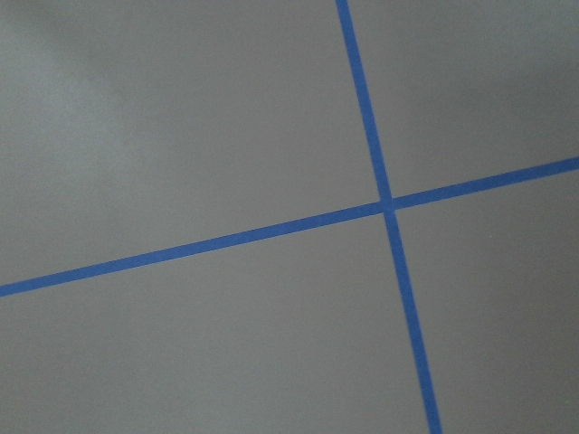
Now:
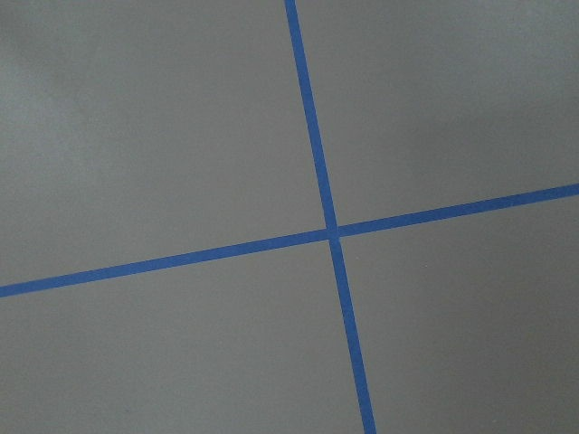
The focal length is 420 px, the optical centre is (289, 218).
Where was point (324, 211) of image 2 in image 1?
[376, 183]
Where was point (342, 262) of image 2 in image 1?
[398, 236]
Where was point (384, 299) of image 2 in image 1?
[444, 273]
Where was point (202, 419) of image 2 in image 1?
[258, 404]
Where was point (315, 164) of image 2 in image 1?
[365, 134]
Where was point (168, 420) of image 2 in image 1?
[224, 406]
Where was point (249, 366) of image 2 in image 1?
[305, 347]
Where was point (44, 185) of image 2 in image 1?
[85, 170]
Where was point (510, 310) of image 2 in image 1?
out of view
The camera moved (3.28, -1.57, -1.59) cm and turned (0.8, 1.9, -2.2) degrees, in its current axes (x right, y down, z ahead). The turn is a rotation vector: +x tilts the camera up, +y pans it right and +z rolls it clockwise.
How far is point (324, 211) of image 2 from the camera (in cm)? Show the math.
In image 1: (376, 183)
Lens distortion: small
Without the rotation = (376, 183) rotated by (-0.8, -1.9, 2.2) degrees = (363, 192)
Disparity in x = 363 − 324 = 39 px
Pixels from centre = 363 − 289 = 74 px
Depth = (focal length × move right − pixels from centre × move ahead) ÷ disparity = (420 × 3.28 − 74 × (-1.59)) ÷ 39 = (1377.6 − (-117.66)) ÷ 39 = 1495.26 ÷ 39 = 38.3 cm
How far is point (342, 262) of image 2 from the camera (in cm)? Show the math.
In image 1: (398, 236)
Lens distortion: small
Without the rotation = (398, 236) rotated by (-0.8, -1.9, 2.2) degrees = (382, 246)
Disparity in x = 382 − 342 = 40 px
Pixels from centre = 382 − 289 = 93 px
Depth = (focal length × move right − pixels from centre × move ahead) ÷ disparity = (420 × 3.28 − 93 × (-1.59)) ÷ 40 = (1377.6 − (-147.87)) ÷ 40 = 1525.47 ÷ 40 = 38.1 cm
